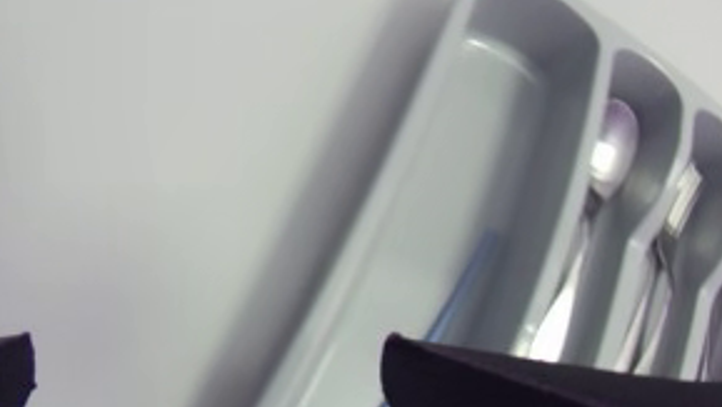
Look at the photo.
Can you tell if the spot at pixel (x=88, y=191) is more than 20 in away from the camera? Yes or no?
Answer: No.
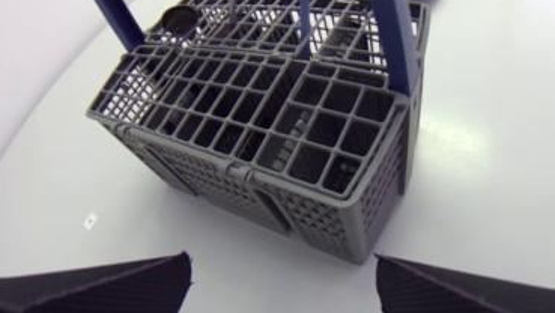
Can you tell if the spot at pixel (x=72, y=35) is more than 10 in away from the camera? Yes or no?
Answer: Yes.
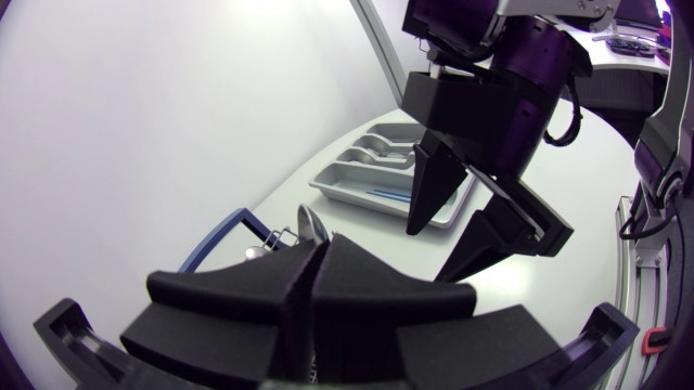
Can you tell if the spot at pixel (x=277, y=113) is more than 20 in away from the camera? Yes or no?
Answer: Yes.
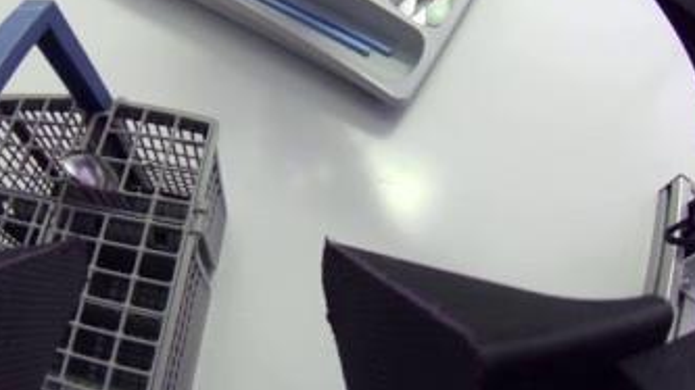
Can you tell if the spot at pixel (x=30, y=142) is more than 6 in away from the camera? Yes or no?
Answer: Yes.
